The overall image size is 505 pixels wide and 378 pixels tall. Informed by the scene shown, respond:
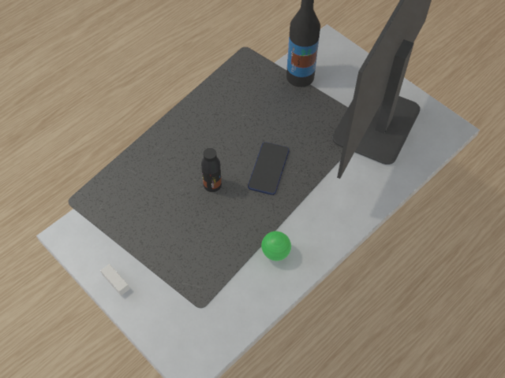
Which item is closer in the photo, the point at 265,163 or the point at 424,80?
the point at 265,163

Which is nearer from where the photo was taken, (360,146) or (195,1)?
(360,146)

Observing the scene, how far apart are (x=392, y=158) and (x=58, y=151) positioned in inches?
54.29

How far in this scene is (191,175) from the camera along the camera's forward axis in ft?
5.345

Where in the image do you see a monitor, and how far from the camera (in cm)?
(386,86), 155.6 cm

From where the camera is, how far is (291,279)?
1.484 m

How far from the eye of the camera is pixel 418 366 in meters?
2.075

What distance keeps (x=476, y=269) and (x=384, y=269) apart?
1.024 feet

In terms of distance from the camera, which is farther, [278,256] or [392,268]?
[392,268]

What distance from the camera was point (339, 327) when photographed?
7.026ft

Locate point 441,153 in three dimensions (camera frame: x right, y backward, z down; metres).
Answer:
(0.473, -1.672, -0.090)

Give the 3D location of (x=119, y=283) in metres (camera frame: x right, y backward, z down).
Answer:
(-0.289, -1.451, 0.205)

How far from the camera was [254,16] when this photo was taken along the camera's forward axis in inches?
114.24

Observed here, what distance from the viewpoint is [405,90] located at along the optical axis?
1.783 m

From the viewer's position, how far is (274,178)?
1616mm

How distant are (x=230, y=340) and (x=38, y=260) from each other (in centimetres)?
109.7

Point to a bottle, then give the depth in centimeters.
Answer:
(211, 171), 152.7 centimeters

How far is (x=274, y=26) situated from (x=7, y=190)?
1.293 m

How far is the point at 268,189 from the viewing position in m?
1.598
